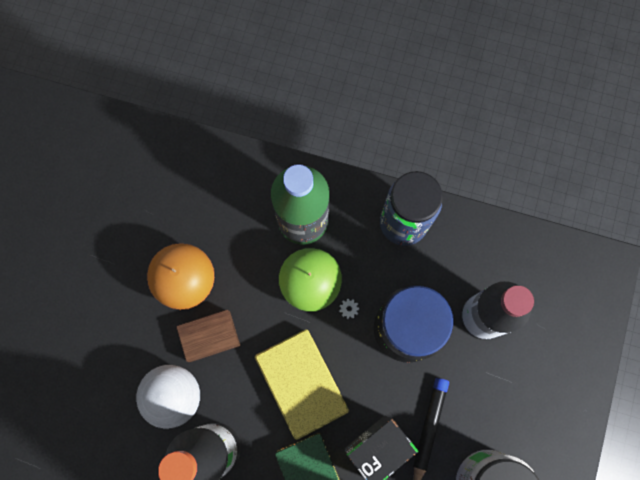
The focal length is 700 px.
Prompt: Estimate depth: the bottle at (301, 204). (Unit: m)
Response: 0.745 m

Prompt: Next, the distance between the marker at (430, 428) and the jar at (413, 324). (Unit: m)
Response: 0.147 m

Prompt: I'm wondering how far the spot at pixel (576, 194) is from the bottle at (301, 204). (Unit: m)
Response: 1.009 m

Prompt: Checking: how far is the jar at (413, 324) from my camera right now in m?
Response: 0.759 m

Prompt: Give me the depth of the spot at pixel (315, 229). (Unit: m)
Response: 0.823 m

